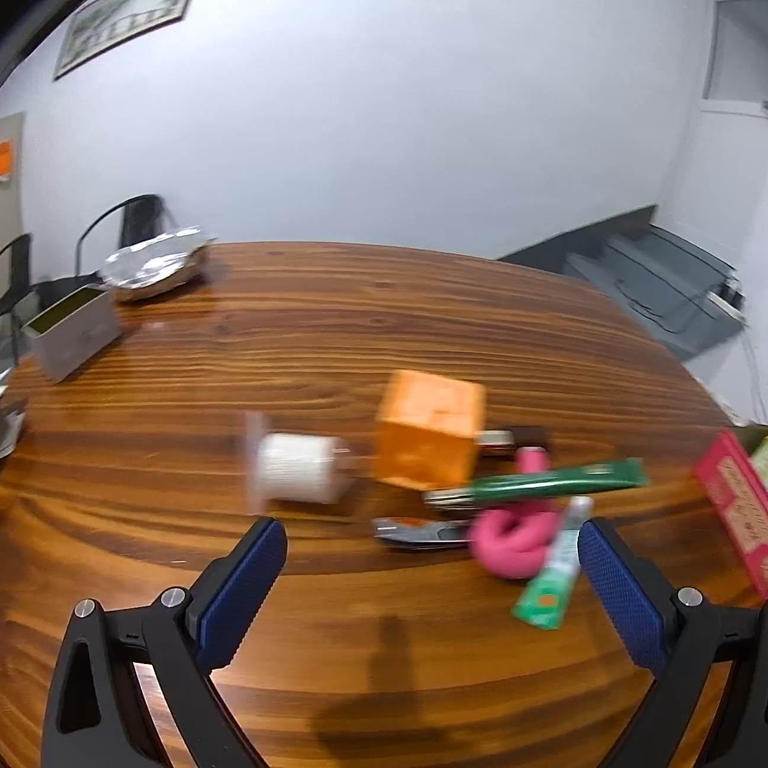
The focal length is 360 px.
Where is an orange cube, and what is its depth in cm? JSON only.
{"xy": [430, 417], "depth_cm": 20.7}
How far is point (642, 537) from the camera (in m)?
0.227
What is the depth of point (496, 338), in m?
0.412
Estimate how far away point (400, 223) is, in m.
1.622
